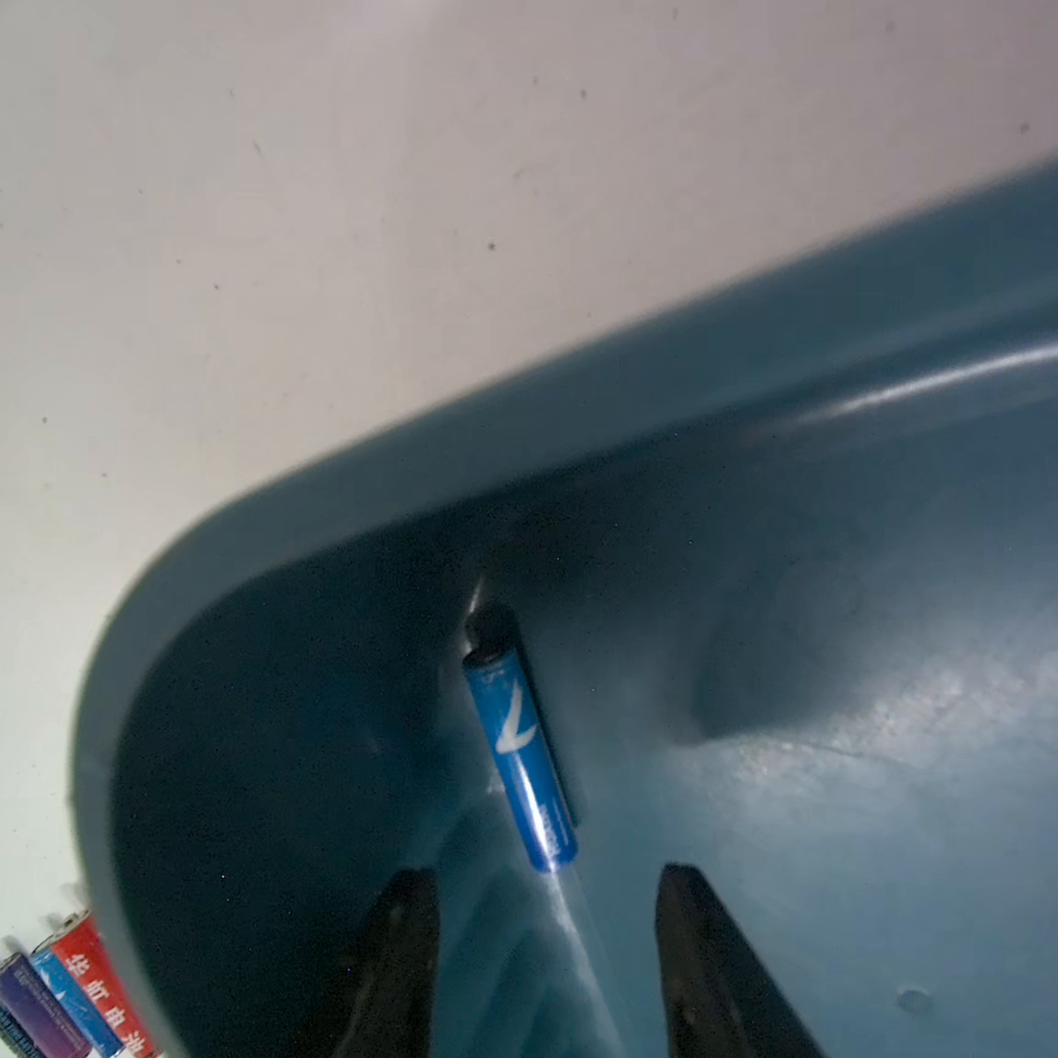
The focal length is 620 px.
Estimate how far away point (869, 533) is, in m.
0.09
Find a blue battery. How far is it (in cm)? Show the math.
Position in the image: (489, 667)
Opposite edges: (486, 649), (559, 868)
Size in the image = sqrt((559 - 486)^2 + (868 - 649)^2) = 231 px
Real size ≈ 4.4 cm
Depth = focal length * real size / size in the image = 620 * 4.4 / 231 = 11.8 cm
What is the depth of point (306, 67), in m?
0.10
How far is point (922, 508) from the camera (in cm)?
9.0
